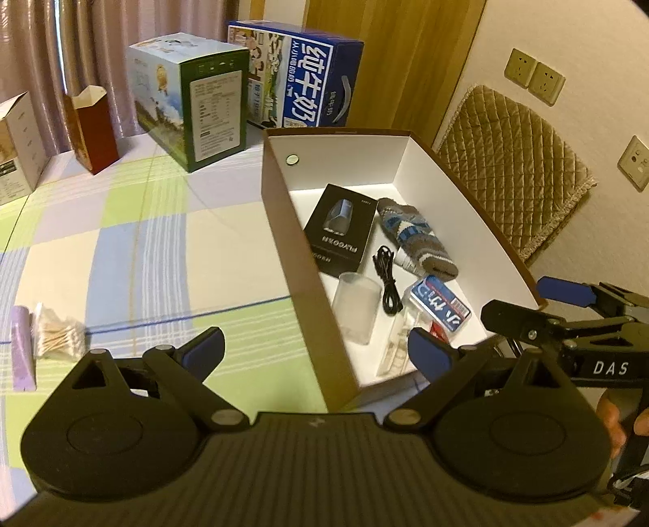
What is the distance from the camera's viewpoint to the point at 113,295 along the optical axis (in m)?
0.31

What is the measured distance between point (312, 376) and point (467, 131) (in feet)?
2.33

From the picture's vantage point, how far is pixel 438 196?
0.41 m

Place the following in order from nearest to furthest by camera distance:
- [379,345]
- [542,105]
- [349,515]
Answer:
[349,515] < [379,345] < [542,105]

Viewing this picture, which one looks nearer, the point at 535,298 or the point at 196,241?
the point at 535,298

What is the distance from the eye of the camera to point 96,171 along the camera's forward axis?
16.65 inches

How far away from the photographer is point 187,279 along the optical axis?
0.34m

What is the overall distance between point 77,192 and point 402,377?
55.7cm

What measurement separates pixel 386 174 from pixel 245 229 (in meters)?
0.26

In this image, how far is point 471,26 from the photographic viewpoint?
1.831ft

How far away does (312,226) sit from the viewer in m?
0.36

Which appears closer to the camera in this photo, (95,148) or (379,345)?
(379,345)

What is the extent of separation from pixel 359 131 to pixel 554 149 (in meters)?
0.46

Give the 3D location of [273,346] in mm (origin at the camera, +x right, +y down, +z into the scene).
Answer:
(-50, 93, 311)

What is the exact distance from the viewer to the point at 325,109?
18.35 inches

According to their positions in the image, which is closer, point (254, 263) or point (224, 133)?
point (254, 263)

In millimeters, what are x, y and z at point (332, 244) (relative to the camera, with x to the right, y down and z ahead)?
(15, -18, 353)

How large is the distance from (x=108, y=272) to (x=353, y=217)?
1.082ft

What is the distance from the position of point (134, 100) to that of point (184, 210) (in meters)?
0.34

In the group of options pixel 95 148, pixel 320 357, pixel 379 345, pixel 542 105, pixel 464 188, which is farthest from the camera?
pixel 542 105

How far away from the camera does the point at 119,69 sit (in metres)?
0.87

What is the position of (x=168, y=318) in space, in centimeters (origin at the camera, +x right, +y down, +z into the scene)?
(-17.0, 6.7, 30.6)

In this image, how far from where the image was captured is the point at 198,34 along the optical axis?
94.7 centimetres
